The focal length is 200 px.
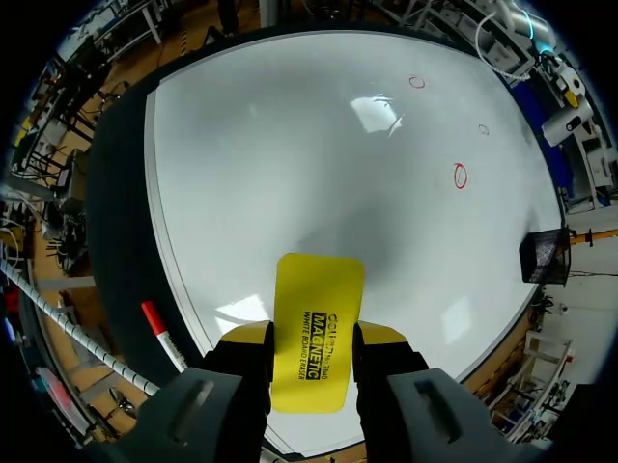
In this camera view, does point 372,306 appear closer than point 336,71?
Yes

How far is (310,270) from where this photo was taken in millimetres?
102

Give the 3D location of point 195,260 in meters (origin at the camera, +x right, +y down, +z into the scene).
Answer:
(-0.109, 0.023, 0.164)

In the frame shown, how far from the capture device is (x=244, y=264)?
16.8 cm

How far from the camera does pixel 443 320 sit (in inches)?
7.14

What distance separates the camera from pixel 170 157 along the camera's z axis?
0.169 m

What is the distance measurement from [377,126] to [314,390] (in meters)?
0.242

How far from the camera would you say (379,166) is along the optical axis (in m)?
0.189

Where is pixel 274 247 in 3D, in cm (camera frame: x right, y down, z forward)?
(-3.4, 1.0, 17.2)

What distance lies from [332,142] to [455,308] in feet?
0.752

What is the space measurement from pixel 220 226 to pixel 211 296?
6.5 centimetres

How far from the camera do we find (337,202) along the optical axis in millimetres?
181

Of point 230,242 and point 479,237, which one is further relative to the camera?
point 479,237

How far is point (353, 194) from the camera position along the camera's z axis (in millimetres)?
183

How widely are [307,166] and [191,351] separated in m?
0.221

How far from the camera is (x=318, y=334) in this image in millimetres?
96

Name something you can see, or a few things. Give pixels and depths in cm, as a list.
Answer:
- flat yellow eraser (320, 289): 10.1 cm
